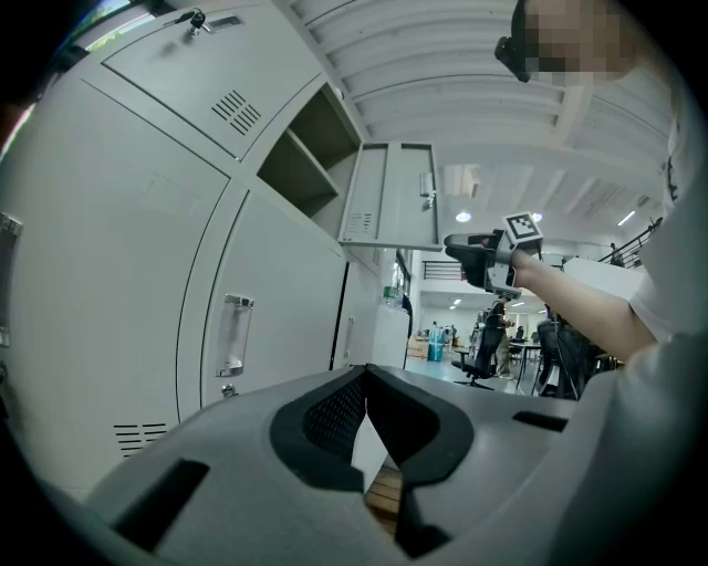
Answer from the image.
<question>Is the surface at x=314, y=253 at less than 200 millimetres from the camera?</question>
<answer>no</answer>
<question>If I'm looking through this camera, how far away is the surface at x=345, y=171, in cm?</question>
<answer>roughly 50.5 centimetres</answer>
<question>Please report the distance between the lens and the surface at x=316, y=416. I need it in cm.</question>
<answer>roughly 6.0 centimetres</answer>
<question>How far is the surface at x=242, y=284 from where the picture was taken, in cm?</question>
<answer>roughly 20.2 centimetres</answer>
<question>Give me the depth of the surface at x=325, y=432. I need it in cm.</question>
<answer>roughly 6.2 centimetres</answer>
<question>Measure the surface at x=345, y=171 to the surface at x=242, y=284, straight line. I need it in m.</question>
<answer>roughly 0.500 metres</answer>
